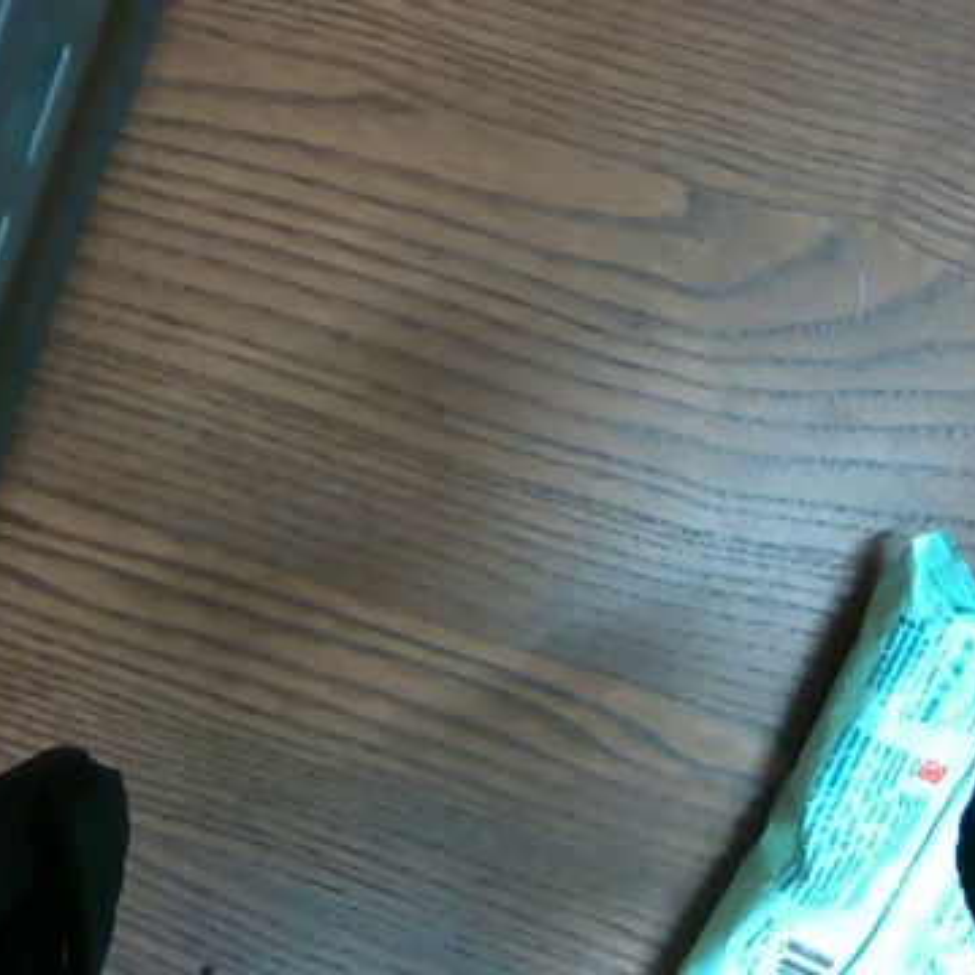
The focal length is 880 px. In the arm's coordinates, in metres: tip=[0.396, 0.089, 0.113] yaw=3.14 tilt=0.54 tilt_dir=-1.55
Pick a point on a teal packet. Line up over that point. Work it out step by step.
Teal packet: pixel (973, 689)
Spot straight below the gripper: (536, 669)
Gap right in the picture ≈ 0.091 m
Gap up in the picture ≈ 0.000 m
Picture right, in the arm's axes = (cos(yaw), sin(yaw)) = (cos(3.14), sin(3.14)) = (-1.000, 0.002)
Picture up, in the arm's axes = (-sin(yaw), cos(yaw)) = (-0.002, -1.000)
Move = gap right × picture right + gap up × picture up = 0.091 × (-1.000, 0.002) + 0.000 × (-0.002, -1.000) = (-0.091, 0.000) m
Goal = tip + move = (0.396, 0.089) + (-0.091, 0.000) = (0.305, 0.089) m
Length of the move = √((-0.091)² + 0.000²) = 0.091 m
Lined up before the move (within 0.02 m)? 0.091 ≥ 0.02, so no
